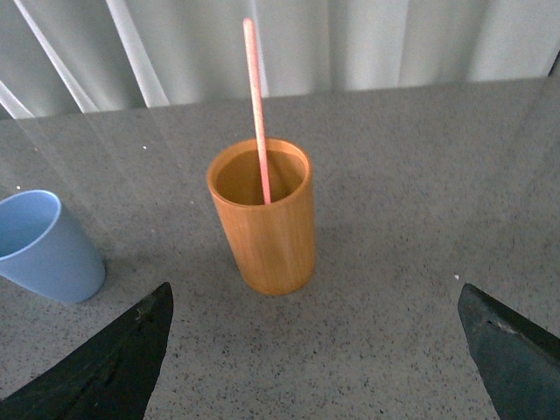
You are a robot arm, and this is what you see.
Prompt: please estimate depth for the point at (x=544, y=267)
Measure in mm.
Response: 329

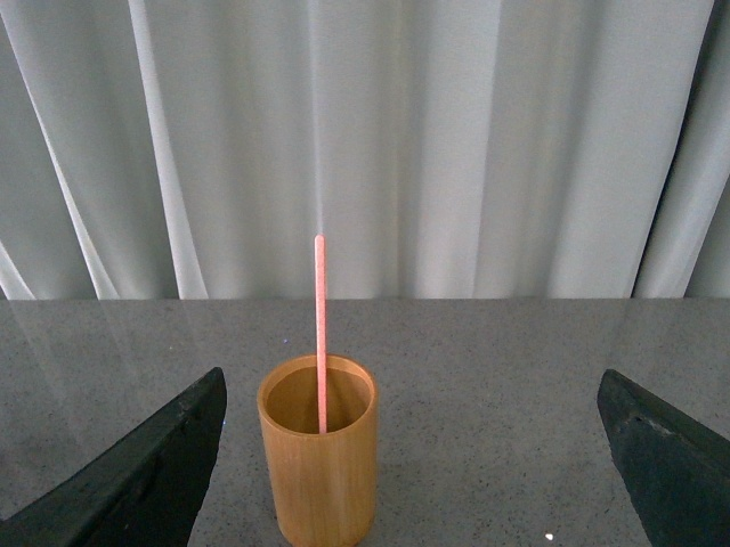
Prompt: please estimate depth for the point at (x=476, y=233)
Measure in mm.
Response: 598

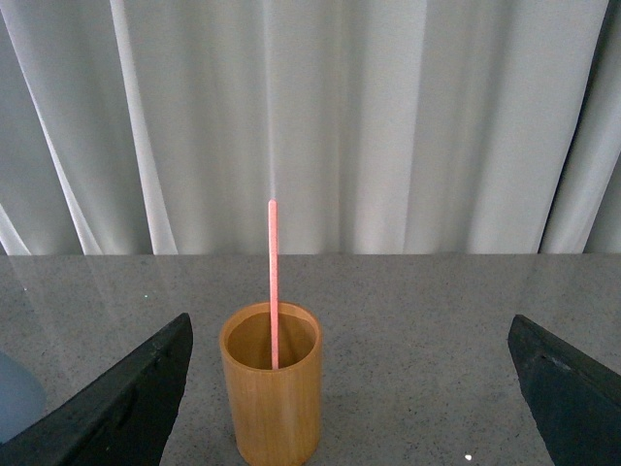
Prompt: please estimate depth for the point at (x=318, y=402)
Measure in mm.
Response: 333

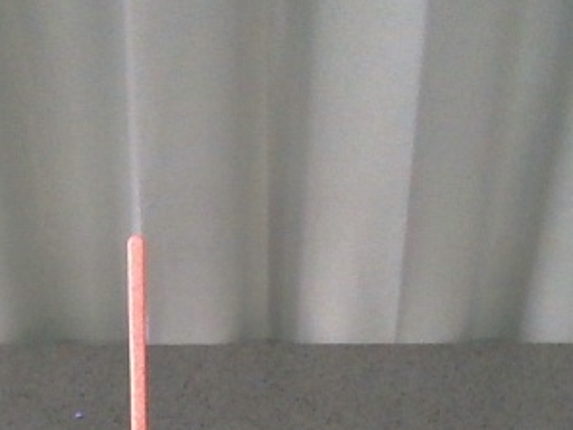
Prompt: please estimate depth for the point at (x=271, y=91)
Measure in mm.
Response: 592

